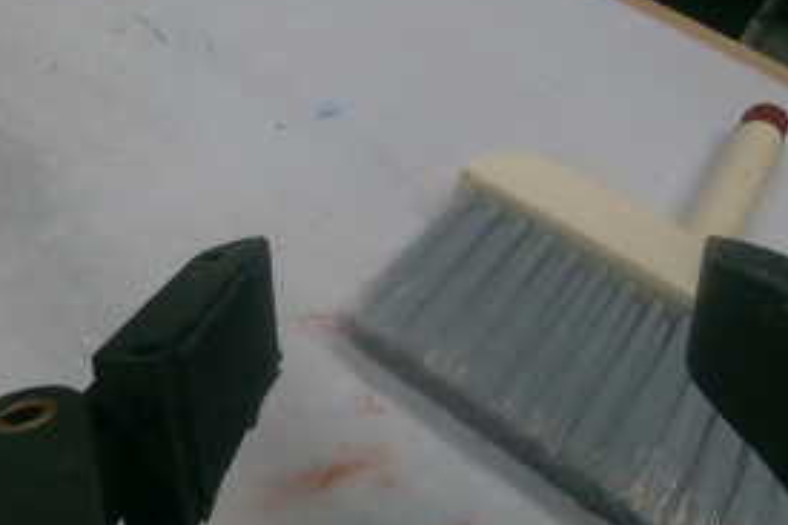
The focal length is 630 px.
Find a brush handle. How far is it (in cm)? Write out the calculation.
Position in the image: (732, 187)
Edge pixels: (716, 160), (764, 186)
Size in the image = √((764 - 716)² + (186 - 160)²) = 55 px
Actual size ≈ 2.3 cm
Depth = focal length · actual size / size in the image = 630 · 2.3 / 55 = 26.3 cm
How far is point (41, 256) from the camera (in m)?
0.17
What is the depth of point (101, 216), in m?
0.18
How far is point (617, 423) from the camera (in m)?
0.16
